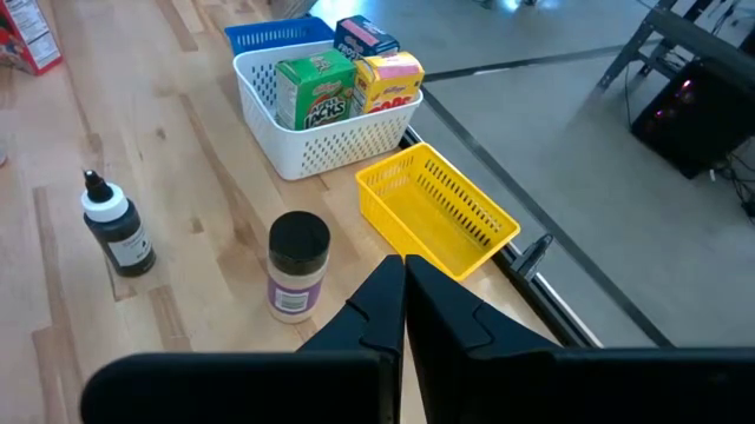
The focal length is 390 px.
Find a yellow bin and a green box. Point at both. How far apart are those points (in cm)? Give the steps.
Yellow bin: pixel (441, 223), depth ~ 45.4 cm
Green box: pixel (315, 77), depth ~ 37.5 cm
Difference in the image plane ~ 20.0 cm
Depth difference = 45.4 - 37.5 = 7.9 cm
Total distance = sqrt(difference in the image plane**2 + depth difference**2) = sqrt(20.0**2 + 7.9**2) = 21.5 cm
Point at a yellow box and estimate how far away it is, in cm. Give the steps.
Pixel: (392, 72)
Edge pixels: (354, 88), (423, 72)
Apparent size = sqrt((423 - 354)**2 + (88 - 72)**2) = 71 px
Physical size ~ 8.2 cm
Distance from the camera = focal length * physical size / apparent size = 390 * 8.2 / 71 = 45.0 cm
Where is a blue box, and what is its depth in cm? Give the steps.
Pixel: (362, 40)
Edge pixels: (334, 41), (385, 32)
Apparent size = sqrt((385 - 334)**2 + (41 - 32)**2) = 52 px
Physical size ~ 6.2 cm
Distance from the camera = focal length * physical size / apparent size = 390 * 6.2 / 52 = 46.5 cm
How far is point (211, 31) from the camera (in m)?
0.609
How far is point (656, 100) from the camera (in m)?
2.106
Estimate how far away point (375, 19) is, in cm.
250.6
